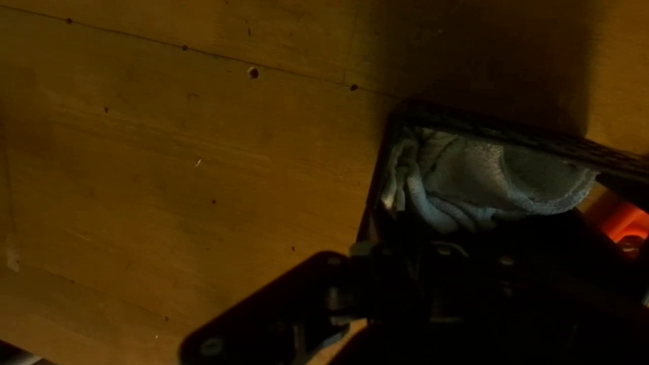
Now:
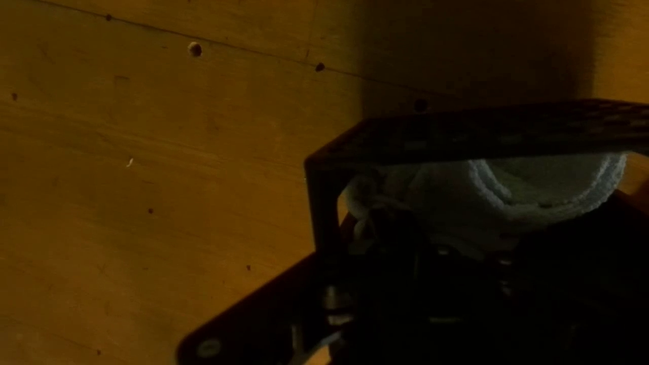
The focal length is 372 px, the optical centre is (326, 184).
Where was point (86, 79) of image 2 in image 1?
[164, 96]
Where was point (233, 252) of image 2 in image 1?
[281, 236]
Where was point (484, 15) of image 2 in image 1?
[486, 47]
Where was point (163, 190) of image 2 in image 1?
[224, 185]
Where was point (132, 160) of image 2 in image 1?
[200, 161]
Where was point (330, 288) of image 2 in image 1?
on the gripper
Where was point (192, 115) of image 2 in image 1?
[250, 125]
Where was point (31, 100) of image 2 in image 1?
[119, 112]
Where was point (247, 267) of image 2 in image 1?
[292, 248]
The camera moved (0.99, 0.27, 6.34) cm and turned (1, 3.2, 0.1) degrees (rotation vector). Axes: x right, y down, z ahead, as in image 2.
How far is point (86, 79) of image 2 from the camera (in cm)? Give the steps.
Match in image 1: (164, 96)
Lens distortion: small
Corrected for the turn = (164, 96) rotated by (-1, -3.2, -0.1) degrees = (139, 101)
Disparity in x = 139 - 86 = 53 px
Pixels from centre = 139 - 326 = -187 px
Depth = (focal length * move right - pixels from centre * move ahead) / disparity = (372 * 0.99 - (-187) * 6.34) / 53 = (368.28 - (-1185.58)) / 53 = 1553.86 / 53 = 29.3 cm
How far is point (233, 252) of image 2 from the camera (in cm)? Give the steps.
Match in image 1: (281, 236)
Lens distortion: small
Corrected for the turn = (281, 236) rotated by (-1, -3.2, -0.1) degrees = (260, 243)
Disparity in x = 260 - 233 = 27 px
Pixels from centre = 260 - 326 = -66 px
Depth = (focal length * move right - pixels from centre * move ahead) / disparity = (372 * 0.99 - (-66) * 6.34) / 27 = (368.28 - (-418.44)) / 27 = 786.72 / 27 = 29.1 cm
